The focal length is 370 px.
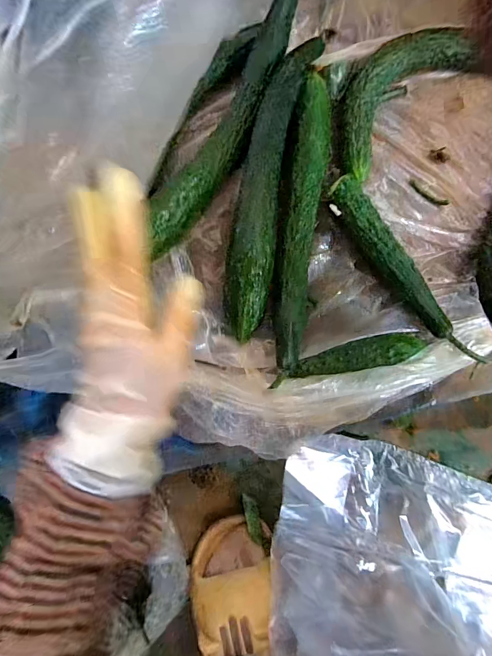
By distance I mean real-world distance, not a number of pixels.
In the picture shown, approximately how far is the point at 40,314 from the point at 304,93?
0.292 m

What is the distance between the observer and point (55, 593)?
0.212 m

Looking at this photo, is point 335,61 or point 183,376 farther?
point 335,61

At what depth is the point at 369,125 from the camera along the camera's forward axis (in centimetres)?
33.2

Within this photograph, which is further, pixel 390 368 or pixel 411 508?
pixel 411 508

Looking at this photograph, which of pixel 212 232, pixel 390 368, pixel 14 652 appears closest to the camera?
pixel 14 652

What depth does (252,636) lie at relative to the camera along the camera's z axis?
0.420 metres

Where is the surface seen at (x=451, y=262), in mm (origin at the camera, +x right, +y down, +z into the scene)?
(203, -66, 351)

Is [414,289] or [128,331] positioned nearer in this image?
[128,331]

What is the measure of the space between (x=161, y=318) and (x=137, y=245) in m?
0.049

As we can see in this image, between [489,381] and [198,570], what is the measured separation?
400 millimetres

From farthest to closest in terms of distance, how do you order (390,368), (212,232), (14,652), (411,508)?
1. (411,508)
2. (212,232)
3. (390,368)
4. (14,652)

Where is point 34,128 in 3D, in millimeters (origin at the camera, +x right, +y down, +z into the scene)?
(-108, -103, 196)

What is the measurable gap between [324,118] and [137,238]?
0.703 feet

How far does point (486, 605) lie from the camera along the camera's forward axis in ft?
1.575

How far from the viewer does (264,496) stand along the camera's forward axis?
495 mm

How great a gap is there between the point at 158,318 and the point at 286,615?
377 millimetres

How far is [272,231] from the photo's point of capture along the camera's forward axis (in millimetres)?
319

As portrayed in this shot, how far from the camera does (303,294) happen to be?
32.7cm

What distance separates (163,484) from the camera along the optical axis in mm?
495

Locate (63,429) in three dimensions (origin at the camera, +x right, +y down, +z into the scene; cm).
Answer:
(-10.5, 5.8, 23.1)

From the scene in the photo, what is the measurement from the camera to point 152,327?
236 mm

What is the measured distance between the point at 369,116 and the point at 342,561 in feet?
1.635
